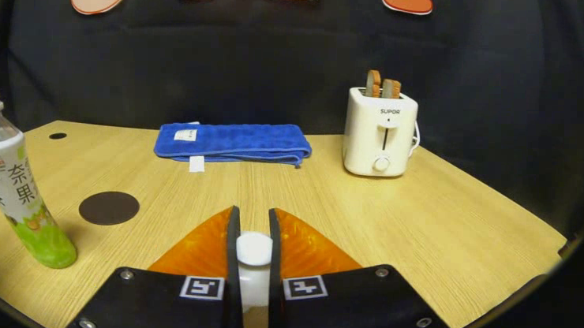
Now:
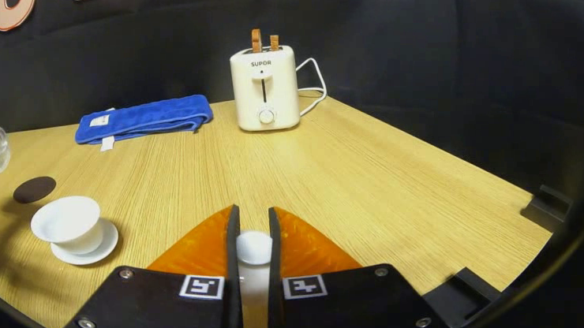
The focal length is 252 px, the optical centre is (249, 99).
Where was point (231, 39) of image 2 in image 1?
[340, 72]
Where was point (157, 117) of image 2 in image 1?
[255, 143]
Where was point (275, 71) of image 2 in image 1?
[401, 121]
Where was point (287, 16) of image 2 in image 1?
[397, 59]
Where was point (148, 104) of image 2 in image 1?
[240, 125]
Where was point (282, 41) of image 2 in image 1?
[389, 82]
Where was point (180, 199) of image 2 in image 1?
hidden
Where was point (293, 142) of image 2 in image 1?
[400, 192]
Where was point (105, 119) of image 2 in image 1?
[192, 134]
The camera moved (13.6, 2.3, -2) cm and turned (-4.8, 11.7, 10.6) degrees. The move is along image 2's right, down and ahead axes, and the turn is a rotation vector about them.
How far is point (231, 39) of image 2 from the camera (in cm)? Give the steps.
In image 1: (340, 72)
Lens distortion: too large to triangulate
Depth by eye ≈ 66.4 cm
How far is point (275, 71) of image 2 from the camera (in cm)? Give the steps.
In image 1: (401, 121)
Lens distortion: too large to triangulate
Depth by eye ≈ 45.3 cm
